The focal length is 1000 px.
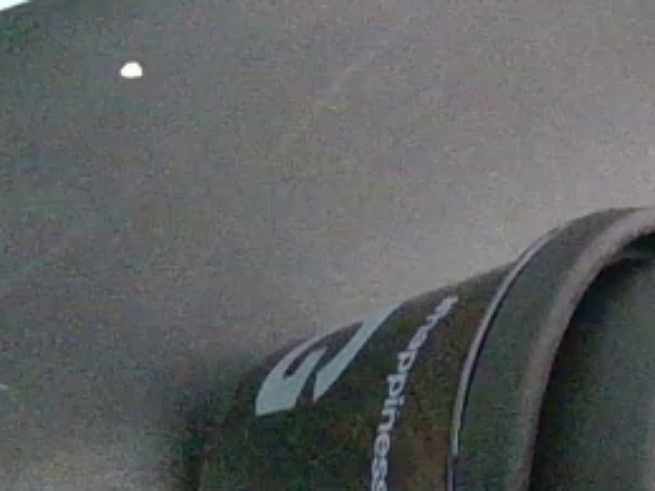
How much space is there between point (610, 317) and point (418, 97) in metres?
0.149

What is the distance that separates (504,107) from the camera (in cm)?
28.4

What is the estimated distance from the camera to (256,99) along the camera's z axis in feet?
0.767

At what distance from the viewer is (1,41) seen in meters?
0.203

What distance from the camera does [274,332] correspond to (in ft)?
0.733

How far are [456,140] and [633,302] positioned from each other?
0.149m

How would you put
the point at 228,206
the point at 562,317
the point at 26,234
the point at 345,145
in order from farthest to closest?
the point at 345,145 > the point at 228,206 > the point at 26,234 > the point at 562,317

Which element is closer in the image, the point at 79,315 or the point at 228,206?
the point at 79,315

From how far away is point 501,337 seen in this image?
0.407 ft

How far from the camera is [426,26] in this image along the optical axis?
0.891 ft

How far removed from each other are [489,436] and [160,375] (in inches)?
4.03

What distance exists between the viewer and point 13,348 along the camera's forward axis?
191mm

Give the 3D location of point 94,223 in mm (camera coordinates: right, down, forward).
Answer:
(-45, -4, 205)

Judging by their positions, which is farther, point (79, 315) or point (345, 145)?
point (345, 145)

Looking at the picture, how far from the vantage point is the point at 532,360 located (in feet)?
0.386

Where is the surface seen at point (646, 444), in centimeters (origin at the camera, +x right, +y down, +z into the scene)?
(3.7, 2.3, 11.1)

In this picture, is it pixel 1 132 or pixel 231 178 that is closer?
pixel 1 132

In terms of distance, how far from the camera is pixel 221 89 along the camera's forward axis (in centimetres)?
22.9

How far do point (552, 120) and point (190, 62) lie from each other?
119 mm

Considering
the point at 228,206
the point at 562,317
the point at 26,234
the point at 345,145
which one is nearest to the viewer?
the point at 562,317

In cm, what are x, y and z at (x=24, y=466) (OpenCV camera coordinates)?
(-5.4, 4.0, 18.7)

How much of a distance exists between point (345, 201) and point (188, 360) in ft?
0.189

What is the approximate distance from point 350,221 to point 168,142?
0.048 metres
